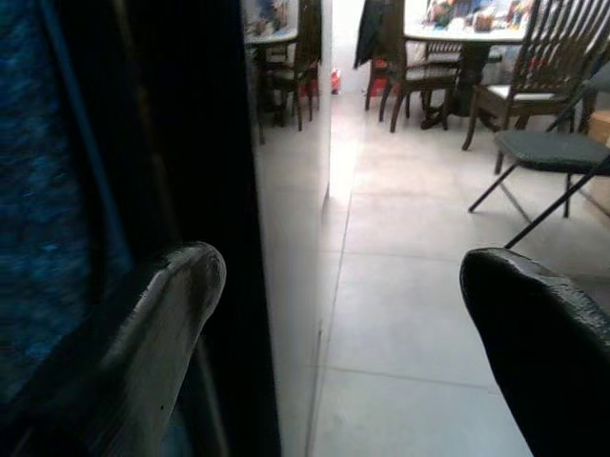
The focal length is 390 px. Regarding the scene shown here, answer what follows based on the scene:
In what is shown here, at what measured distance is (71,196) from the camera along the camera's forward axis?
0.666 feet

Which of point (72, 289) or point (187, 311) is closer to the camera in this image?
point (187, 311)

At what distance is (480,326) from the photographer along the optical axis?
3.81 inches

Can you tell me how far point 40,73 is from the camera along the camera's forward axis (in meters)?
0.17

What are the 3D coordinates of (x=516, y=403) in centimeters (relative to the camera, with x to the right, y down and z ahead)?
(4.6, 3.8, 8.2)

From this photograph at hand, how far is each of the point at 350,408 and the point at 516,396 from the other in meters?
0.98

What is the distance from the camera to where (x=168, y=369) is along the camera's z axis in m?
0.07

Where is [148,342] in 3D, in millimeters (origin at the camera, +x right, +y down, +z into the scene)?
(-27, 20, 67)

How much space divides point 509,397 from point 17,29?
0.728ft

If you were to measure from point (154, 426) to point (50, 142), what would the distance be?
0.569 ft

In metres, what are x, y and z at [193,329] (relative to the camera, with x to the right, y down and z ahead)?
(-0.025, 0.023, 0.088)

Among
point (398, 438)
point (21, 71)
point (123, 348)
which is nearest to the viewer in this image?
point (123, 348)

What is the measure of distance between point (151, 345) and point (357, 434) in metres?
0.97

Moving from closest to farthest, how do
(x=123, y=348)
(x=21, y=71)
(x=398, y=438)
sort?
(x=123, y=348) → (x=21, y=71) → (x=398, y=438)

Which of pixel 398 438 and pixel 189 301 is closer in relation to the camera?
pixel 189 301

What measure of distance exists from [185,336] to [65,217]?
0.535ft

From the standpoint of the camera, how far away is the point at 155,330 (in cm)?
6.9

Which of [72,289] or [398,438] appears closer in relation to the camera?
[72,289]

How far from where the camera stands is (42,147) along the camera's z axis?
18.9cm

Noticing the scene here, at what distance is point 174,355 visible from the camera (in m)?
0.08

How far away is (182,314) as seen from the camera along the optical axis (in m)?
0.08

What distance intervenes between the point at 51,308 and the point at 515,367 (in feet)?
0.78

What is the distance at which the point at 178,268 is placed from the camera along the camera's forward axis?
0.257 ft
